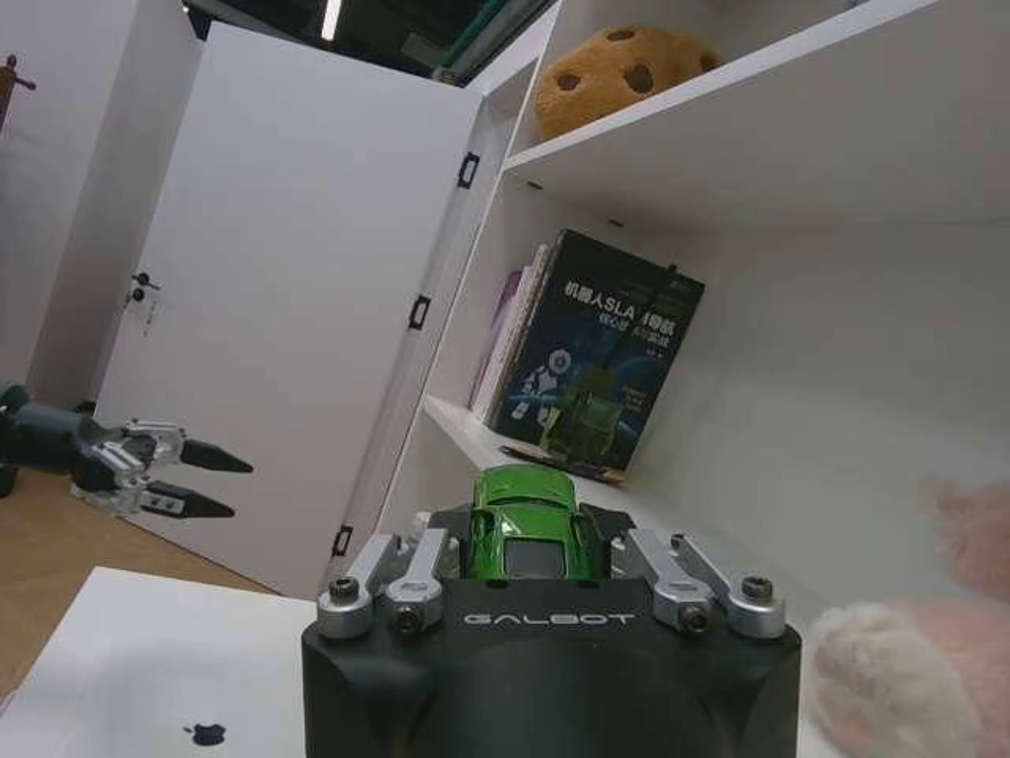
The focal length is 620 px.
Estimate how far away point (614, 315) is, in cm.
75.7
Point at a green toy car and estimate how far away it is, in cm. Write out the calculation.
Position in the image: (531, 529)
Opposite edges: (471, 521), (587, 521)
Apparent span = 587 - 471 = 116 px
Actual span ≈ 3.7 cm
Depth = focal length · actual span / apparent span = 620 · 3.7 / 116 = 19.8 cm
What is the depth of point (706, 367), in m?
0.721
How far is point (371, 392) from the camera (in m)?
2.327
